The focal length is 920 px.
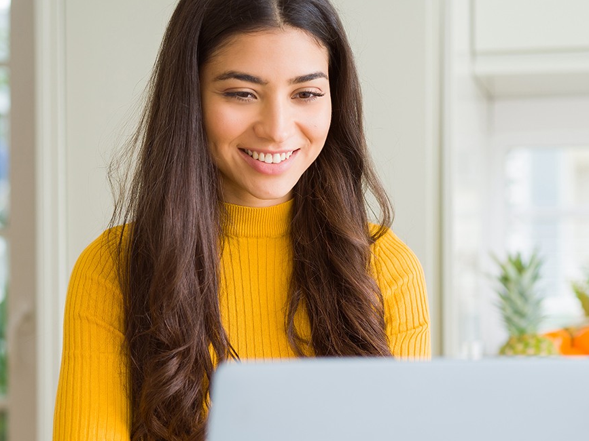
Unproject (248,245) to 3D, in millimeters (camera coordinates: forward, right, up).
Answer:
(1203, -61, -34)

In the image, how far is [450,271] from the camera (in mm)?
1722

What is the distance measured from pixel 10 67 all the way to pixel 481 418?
1673 mm

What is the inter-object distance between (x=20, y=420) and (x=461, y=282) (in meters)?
0.98

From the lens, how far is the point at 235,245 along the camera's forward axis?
120cm

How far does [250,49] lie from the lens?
3.47 ft

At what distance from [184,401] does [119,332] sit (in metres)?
0.11

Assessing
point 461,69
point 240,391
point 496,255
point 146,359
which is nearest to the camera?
point 240,391

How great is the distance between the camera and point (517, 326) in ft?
6.48

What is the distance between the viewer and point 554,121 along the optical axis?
2287 millimetres

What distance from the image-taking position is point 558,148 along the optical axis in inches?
91.5

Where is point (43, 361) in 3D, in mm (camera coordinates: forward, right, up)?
(1818, -499, -281)

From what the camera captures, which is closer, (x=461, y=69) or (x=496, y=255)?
(x=461, y=69)

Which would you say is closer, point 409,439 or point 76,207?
point 409,439

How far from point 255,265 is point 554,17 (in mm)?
1007

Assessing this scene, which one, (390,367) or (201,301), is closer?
(390,367)

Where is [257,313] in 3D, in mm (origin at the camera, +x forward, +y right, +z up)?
(1161, -47, -118)

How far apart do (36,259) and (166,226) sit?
848 millimetres

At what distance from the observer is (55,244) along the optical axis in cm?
182

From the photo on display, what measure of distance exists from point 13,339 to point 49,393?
183 millimetres

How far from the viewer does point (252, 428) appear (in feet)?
1.72

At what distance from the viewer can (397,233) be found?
1741mm

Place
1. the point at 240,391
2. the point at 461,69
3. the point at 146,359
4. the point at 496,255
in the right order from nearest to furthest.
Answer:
the point at 240,391 → the point at 146,359 → the point at 461,69 → the point at 496,255
